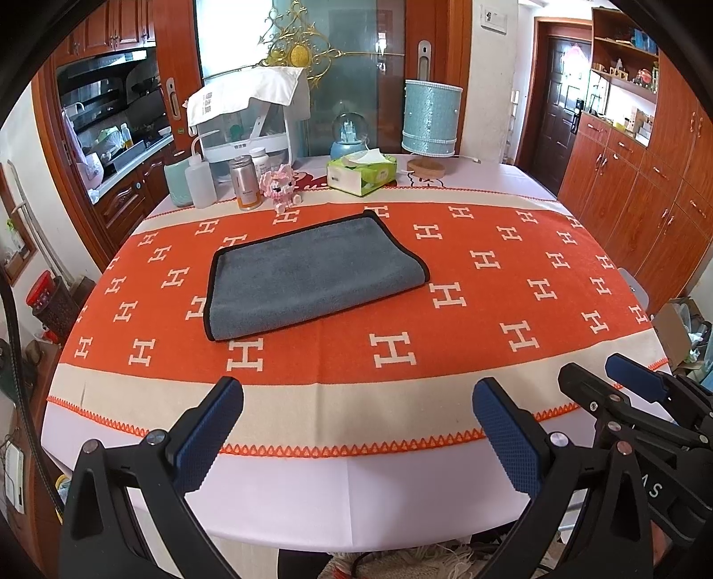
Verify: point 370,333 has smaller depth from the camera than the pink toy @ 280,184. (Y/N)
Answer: Y
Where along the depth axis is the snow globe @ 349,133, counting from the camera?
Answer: About 0.602 meters
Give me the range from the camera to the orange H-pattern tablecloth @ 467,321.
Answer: About 0.333 meters
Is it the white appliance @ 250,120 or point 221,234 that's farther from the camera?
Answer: The white appliance @ 250,120
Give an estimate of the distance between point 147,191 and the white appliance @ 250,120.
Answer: About 1.343 meters
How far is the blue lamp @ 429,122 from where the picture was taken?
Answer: About 0.507 meters
